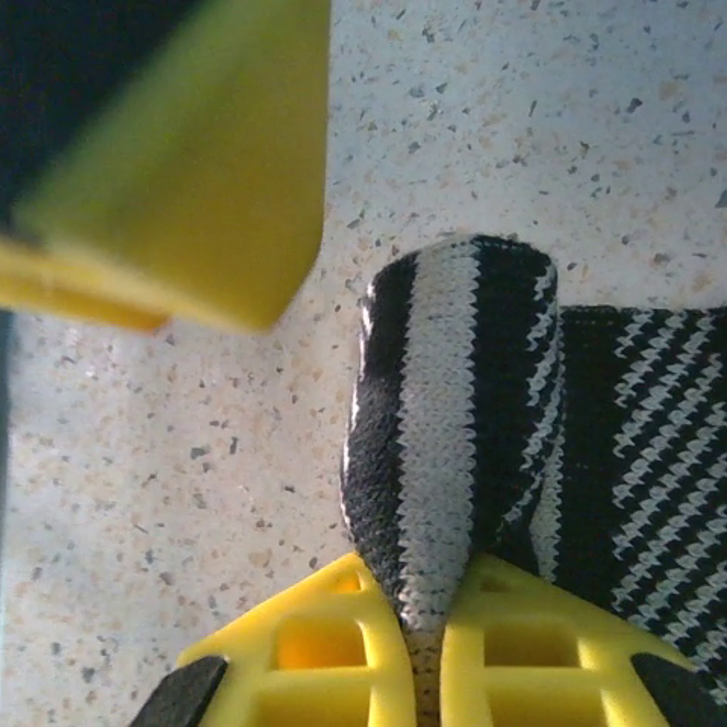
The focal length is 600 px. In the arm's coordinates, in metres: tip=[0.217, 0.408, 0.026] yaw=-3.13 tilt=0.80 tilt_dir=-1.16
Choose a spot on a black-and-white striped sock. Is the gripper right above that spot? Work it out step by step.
Black-and-white striped sock: pixel (661, 455)
Where the gripper would land: (466, 580)
Error right in the image ~ 0.035 m
Error up in the image ~ 0.021 m
Image right, in the arm's axes = (cos(yaw), sin(yaw)) = (cos(-3.13), sin(-3.13)) = (-1.000, -0.012)
Image up, in the arm's axes = (-sin(yaw), cos(yaw)) = (0.012, -1.000)
Move = error right * image right + error up * image up = 0.035 * (-1.000, -0.012) + 0.021 * (0.012, -1.000) = (-0.035, -0.021) m
Target = tip + move = (0.217, 0.408) + (-0.035, -0.021) = (0.182, 0.387) m
Length of the move = sqrt((-0.035)**2 + (-0.021)**2) = 0.041 m
Lined up (within 0.02 m)? 0.041 >= 0.02, so no
